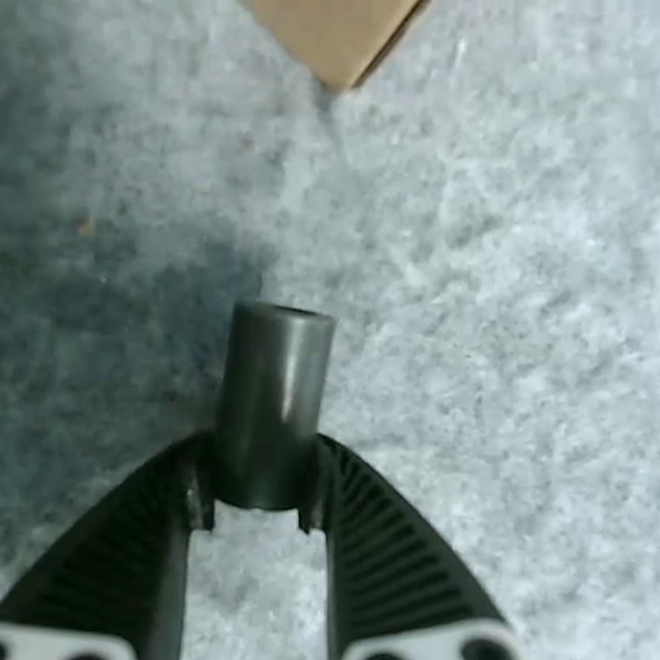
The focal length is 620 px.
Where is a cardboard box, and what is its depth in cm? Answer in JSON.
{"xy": [340, 36], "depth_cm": 13.1}
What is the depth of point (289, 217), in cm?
14.3
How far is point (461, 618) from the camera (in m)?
0.079
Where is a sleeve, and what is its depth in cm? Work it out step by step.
Pixel: (272, 393)
Edges: (251, 508), (286, 307)
Size in the image = √((286 - 251)² + (508 - 307)²) = 204 px
Actual size ≈ 3.7 cm
Distance from the camera = focal length · actual size / size in the image = 620 · 3.7 / 204 = 11.2 cm
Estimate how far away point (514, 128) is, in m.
0.165
